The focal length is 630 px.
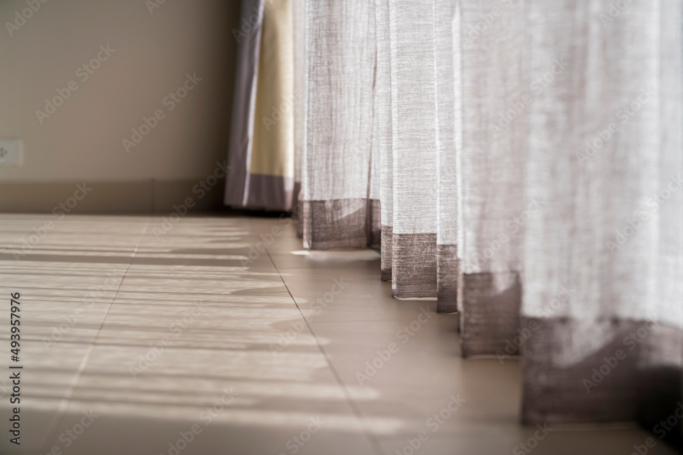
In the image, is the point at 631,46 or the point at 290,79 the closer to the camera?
the point at 631,46

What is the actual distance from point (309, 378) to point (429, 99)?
0.64 metres

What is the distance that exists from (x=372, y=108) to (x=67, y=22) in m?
2.19

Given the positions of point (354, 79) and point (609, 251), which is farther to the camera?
point (354, 79)

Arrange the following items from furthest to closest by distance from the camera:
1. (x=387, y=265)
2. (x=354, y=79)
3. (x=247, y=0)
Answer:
(x=247, y=0) → (x=354, y=79) → (x=387, y=265)

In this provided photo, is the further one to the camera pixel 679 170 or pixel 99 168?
pixel 99 168

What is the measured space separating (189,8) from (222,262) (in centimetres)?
204

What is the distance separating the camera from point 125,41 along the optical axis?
3266 mm

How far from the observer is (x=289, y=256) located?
1.84m

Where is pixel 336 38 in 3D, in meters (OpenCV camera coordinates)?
(-0.01, -0.54, 1.78)

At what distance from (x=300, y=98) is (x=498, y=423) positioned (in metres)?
2.15

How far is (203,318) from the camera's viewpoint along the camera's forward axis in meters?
1.14

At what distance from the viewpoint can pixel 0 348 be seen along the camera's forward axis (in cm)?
94

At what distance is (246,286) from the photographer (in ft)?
4.68

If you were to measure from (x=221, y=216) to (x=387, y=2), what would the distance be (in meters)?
1.92

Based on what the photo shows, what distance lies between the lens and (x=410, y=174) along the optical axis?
1238 millimetres

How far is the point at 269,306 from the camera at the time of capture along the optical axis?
123 cm

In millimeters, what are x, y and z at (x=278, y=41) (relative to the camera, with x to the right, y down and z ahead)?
(-290, -854, 2889)

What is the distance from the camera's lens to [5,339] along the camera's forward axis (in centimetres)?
100

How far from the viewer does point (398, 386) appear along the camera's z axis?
2.62ft

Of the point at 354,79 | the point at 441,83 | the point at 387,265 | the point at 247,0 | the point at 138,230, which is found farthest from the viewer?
the point at 247,0

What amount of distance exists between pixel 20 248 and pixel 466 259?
5.29 ft

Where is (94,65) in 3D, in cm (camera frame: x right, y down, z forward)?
(-128, -84, 325)
